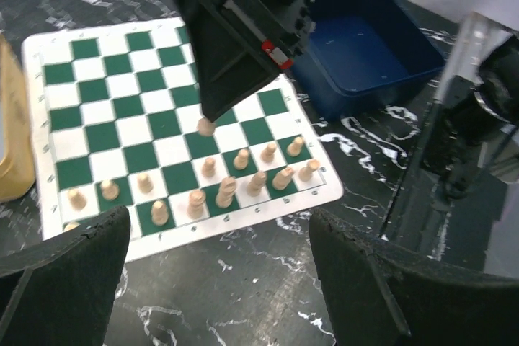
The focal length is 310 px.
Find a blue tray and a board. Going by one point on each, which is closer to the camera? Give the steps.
Blue tray: at (367, 64), depth ~ 47.8 cm
Board: at (111, 73), depth ~ 40.8 cm
Comparison: 40.8 < 47.8
Closer to the camera: board
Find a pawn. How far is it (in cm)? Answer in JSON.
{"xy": [313, 165], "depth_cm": 35.4}
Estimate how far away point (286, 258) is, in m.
0.334
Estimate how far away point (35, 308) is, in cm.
7.4
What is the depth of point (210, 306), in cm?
30.4
